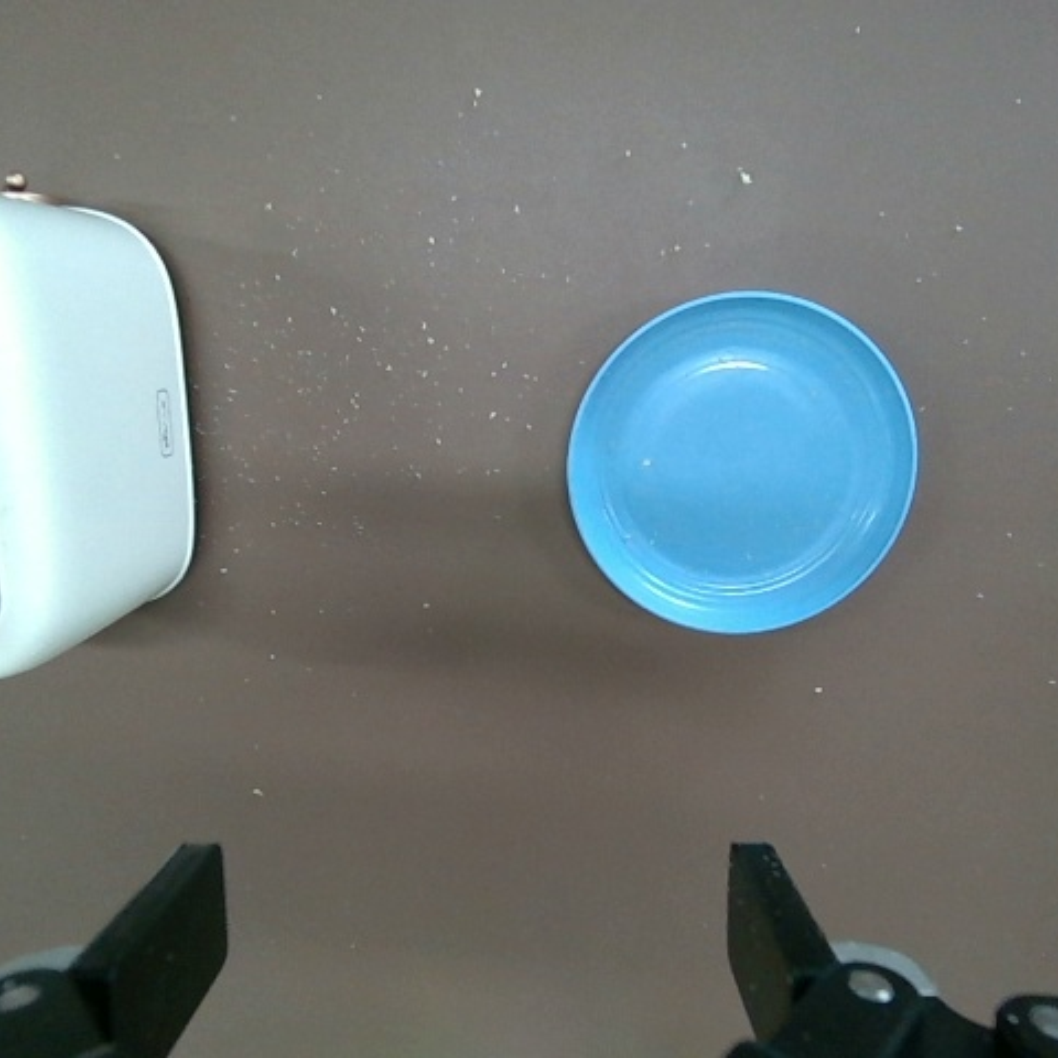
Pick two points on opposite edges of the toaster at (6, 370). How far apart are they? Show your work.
Physical span ≈ 21.4 cm
Edges: (4, 195), (11, 673)
Span in the image = √((11 - 4)² + (673 - 195)²) = 478 px
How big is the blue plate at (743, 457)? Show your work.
Physical span ≈ 19.7 cm
Edges: (569, 461), (915, 461)
Span in the image = 915 - 569 = 346 px
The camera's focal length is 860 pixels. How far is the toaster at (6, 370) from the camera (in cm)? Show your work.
Depth = focal length × physical span / span in the image = 860 × 21.4 / 478 = 38.5 cm
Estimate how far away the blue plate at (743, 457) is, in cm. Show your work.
Depth = focal length × physical span / span in the image = 860 × 19.7 / 346 = 49.0 cm
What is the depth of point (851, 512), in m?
0.502
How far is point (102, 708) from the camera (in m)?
0.573
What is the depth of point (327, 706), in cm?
56.4
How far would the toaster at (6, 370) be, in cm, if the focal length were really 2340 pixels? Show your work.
Depth = focal length × physical span / span in the image = 2340 × 21.4 / 478 = 104.8 cm
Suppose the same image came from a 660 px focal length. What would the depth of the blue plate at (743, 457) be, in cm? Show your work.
Depth = focal length × physical span / span in the image = 660 × 19.7 / 346 = 37.6 cm
